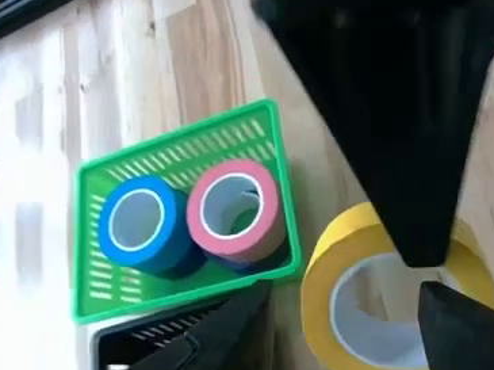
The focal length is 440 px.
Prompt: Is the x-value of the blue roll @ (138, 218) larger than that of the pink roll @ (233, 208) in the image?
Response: No.

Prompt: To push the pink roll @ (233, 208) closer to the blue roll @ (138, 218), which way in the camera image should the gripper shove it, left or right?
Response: Left.

